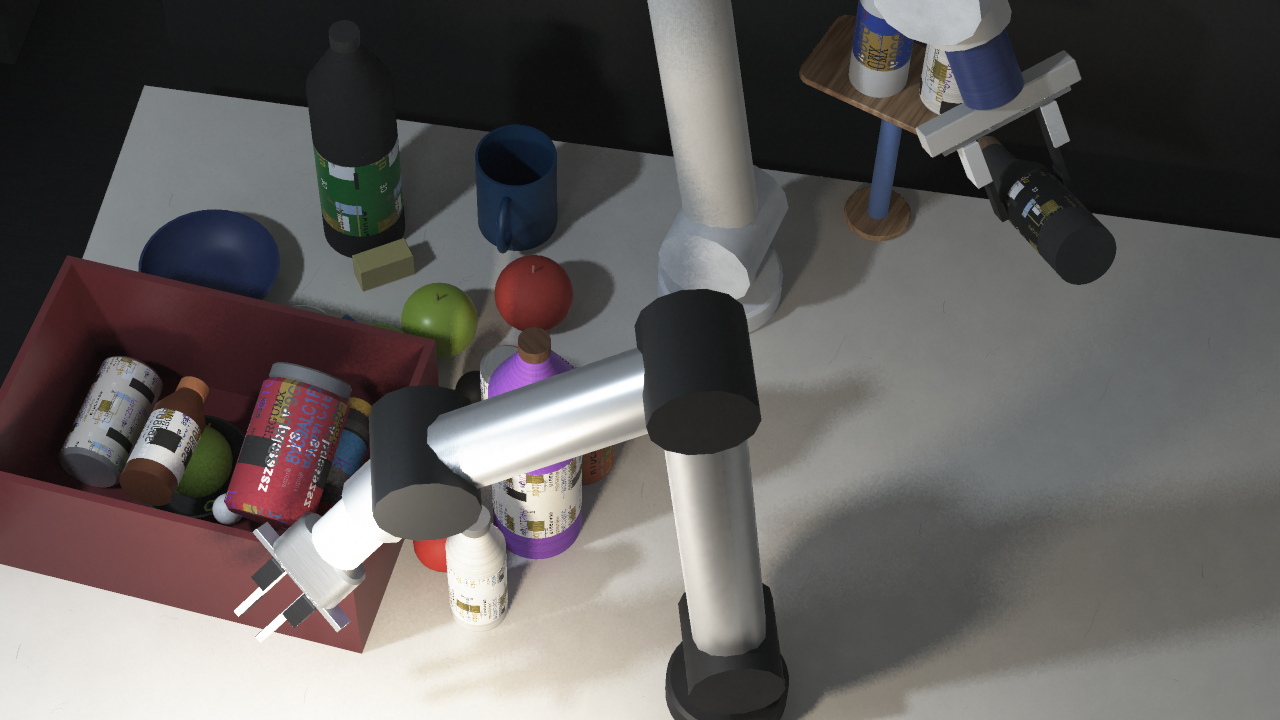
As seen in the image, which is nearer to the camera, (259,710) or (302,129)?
(259,710)

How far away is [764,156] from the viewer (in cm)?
295.8

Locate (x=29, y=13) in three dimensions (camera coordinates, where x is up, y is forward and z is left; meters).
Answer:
(0.565, 4.102, 0.995)

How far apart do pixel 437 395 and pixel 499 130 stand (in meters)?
0.66

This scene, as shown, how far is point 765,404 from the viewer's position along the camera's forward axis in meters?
2.60

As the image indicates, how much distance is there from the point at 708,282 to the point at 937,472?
304 millimetres

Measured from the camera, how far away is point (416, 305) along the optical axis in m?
2.58

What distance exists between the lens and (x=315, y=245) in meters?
2.71

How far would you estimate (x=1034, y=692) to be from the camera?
2420 millimetres

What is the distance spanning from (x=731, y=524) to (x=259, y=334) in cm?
62.5

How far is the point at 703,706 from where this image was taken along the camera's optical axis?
232.3 cm

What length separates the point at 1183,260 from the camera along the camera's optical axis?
272.7cm

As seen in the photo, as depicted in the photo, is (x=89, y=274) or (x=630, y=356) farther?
(x=89, y=274)

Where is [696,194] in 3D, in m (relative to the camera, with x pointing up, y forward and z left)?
(0.165, 2.513, -0.056)

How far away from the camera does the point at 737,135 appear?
2460 mm

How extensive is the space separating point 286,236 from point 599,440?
0.83m

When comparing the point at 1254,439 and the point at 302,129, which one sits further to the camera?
the point at 302,129

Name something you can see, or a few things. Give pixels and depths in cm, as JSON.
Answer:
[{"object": "block", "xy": [383, 264], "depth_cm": 265.6}]
